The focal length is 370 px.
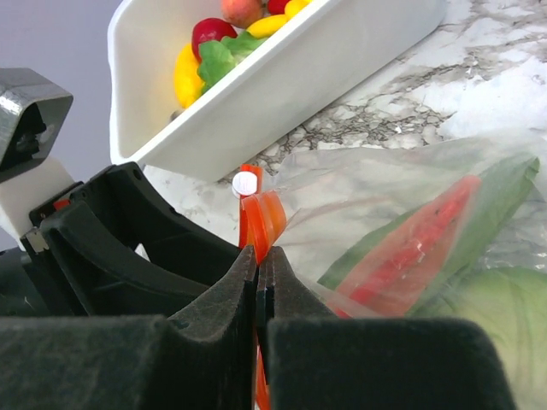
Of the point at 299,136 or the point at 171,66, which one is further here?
the point at 171,66

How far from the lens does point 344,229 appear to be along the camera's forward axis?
0.394m

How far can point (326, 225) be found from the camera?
407mm

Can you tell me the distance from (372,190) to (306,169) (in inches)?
3.68

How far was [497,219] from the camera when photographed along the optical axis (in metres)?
0.281

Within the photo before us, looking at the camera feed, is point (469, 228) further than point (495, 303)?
Yes

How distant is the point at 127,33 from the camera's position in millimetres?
574

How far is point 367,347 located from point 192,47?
60.3 centimetres

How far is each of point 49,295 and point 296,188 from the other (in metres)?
0.317

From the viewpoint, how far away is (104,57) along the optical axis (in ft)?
2.072

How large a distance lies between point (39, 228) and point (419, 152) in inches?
13.11

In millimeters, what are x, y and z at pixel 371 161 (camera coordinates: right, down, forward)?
(107, -48, 403)

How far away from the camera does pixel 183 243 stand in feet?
0.744

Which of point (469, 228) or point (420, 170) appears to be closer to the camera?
point (469, 228)

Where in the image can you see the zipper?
[260, 218]

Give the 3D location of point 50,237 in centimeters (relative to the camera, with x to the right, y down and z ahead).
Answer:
(-9.2, 1.3, 15.3)

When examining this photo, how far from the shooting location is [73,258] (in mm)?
162

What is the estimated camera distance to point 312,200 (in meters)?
0.431
